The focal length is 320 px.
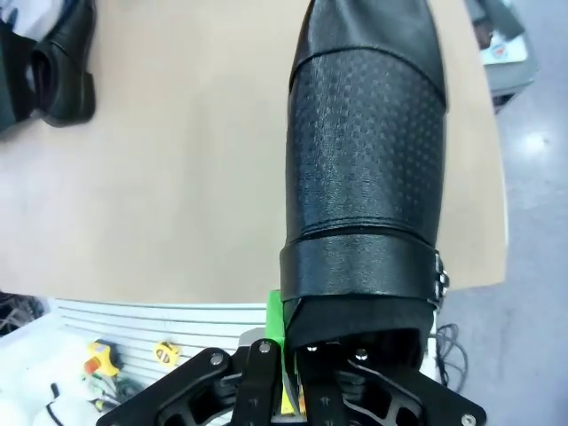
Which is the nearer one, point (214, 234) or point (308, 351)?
point (308, 351)

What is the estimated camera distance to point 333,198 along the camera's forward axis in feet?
0.369

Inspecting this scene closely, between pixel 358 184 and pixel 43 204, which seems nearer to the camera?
pixel 358 184

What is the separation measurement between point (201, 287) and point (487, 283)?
13.99 inches

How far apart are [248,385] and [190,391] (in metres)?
0.019

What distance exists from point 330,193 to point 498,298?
4.421 feet

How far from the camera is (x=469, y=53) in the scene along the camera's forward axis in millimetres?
259

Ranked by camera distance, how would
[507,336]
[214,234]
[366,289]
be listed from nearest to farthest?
[366,289] → [214,234] → [507,336]

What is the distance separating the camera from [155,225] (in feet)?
1.376

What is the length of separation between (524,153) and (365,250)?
4.113ft

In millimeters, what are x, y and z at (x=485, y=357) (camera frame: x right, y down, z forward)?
(900, 608, 1155)

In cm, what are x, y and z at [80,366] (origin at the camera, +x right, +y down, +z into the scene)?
(-57.0, 40.6, 71.2)

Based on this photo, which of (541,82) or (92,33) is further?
(541,82)

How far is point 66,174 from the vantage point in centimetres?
46.2

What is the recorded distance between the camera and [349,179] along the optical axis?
0.111 metres

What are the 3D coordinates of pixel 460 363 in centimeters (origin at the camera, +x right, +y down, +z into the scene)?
(79.3, 63.9, 120.2)

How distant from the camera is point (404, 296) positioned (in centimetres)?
9.9

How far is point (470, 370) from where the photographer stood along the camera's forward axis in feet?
3.905

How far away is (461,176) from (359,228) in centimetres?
24.5

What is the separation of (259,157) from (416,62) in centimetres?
25.4

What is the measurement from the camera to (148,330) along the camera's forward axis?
2.193 feet

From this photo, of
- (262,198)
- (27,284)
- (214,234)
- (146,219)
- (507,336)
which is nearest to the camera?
(262,198)

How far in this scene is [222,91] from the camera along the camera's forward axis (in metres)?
0.348
